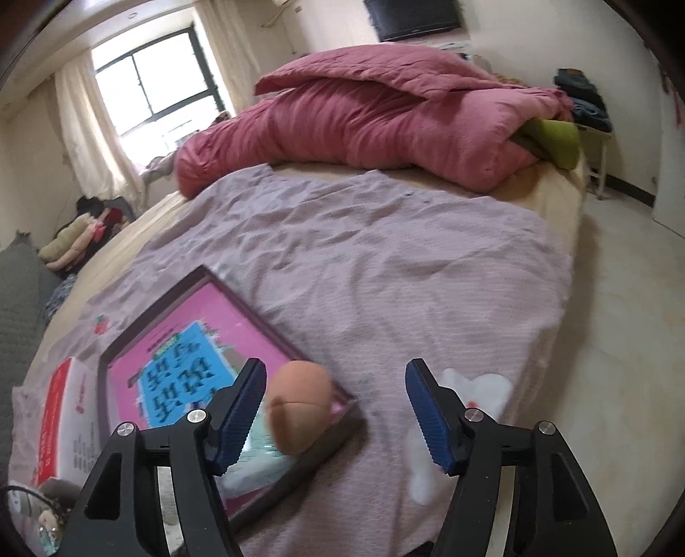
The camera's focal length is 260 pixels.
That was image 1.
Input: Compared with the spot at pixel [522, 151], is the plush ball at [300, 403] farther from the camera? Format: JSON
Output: {"estimate": false}
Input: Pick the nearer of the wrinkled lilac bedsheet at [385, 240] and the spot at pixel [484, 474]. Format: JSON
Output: {"estimate": "spot at pixel [484, 474]"}
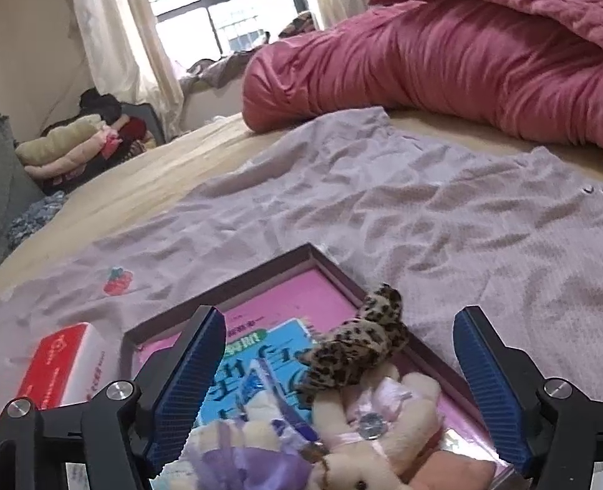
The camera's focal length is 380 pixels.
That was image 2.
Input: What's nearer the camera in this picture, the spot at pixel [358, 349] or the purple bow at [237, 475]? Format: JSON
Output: {"estimate": "purple bow at [237, 475]"}
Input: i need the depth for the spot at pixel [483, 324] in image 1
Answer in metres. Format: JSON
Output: {"estimate_m": 0.185}
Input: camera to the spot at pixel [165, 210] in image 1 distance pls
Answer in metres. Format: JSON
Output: {"estimate_m": 1.044}
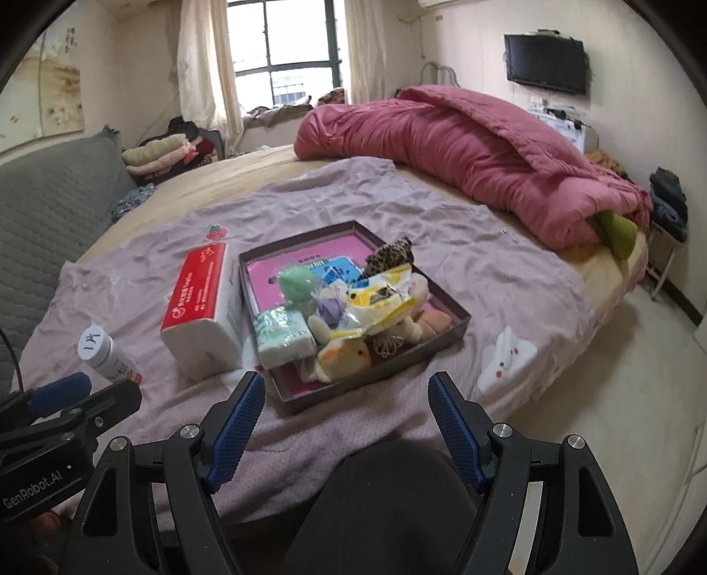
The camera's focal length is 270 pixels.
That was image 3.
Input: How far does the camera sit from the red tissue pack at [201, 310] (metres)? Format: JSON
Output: {"estimate_m": 0.254}
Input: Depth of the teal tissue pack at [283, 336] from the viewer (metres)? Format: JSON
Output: {"estimate_m": 0.248}
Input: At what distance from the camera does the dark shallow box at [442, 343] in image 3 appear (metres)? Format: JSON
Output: {"estimate_m": 0.287}
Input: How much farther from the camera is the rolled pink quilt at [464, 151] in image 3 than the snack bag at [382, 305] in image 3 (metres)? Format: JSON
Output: {"estimate_m": 0.371}
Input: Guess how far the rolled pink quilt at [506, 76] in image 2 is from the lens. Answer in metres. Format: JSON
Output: {"estimate_m": 0.464}
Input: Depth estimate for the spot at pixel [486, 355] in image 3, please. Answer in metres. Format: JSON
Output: {"estimate_m": 0.287}
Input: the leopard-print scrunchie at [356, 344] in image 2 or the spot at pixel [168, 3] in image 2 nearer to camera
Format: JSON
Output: {"estimate": "leopard-print scrunchie at [356, 344] in image 2"}
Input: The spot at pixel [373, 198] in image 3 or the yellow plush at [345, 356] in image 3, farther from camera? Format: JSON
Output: {"estimate": "spot at pixel [373, 198] in image 3"}
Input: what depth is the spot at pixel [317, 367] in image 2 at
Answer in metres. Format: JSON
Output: {"estimate_m": 0.196}
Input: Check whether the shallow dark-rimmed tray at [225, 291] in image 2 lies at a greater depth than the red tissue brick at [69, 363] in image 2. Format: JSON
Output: {"estimate": true}
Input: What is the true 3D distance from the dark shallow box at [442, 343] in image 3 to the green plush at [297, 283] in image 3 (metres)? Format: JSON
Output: {"estimate_m": 0.172}
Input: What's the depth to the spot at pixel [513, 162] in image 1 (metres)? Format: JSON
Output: {"estimate_m": 0.332}
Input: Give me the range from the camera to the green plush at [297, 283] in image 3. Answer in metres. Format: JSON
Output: {"estimate_m": 0.291}
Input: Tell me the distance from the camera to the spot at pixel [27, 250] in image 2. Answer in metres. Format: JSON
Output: {"estimate_m": 0.993}
